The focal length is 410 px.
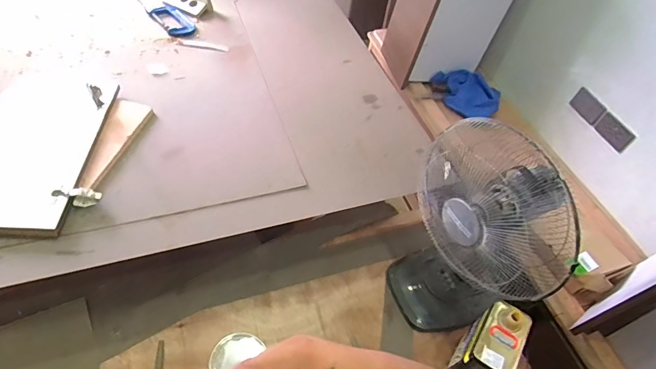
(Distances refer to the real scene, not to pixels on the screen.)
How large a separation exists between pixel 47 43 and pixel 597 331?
1.836 m

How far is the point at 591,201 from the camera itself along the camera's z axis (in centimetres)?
138.3

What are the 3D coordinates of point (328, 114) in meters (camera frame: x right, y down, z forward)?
(0.000, -0.213, 1.283)

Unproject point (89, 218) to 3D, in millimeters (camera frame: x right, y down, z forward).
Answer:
(-579, 84, 971)

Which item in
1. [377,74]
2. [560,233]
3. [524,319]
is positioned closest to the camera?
[560,233]

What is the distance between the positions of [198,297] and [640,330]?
1.114 meters

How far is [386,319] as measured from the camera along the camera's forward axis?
45.07 inches

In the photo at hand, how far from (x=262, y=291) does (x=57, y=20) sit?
118.2 cm

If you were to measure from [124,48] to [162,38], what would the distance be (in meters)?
0.131

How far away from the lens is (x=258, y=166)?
1136 millimetres

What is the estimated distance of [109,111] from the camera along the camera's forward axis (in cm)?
118.1

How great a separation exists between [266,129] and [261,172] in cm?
15.5

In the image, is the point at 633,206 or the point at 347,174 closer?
the point at 347,174

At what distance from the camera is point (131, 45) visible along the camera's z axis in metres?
1.387

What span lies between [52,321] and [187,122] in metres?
0.650

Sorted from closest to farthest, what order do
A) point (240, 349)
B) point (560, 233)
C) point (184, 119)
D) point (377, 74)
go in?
point (560, 233), point (240, 349), point (184, 119), point (377, 74)

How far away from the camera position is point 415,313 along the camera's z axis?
1.159 metres

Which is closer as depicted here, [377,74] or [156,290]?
[156,290]

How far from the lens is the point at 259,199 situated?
1084mm

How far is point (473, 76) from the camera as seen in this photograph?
1.604 meters

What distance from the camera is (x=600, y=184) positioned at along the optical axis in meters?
1.331

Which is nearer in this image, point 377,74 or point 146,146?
point 146,146

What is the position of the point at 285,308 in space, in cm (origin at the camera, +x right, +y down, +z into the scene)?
(-12.0, 34.8, 114.3)
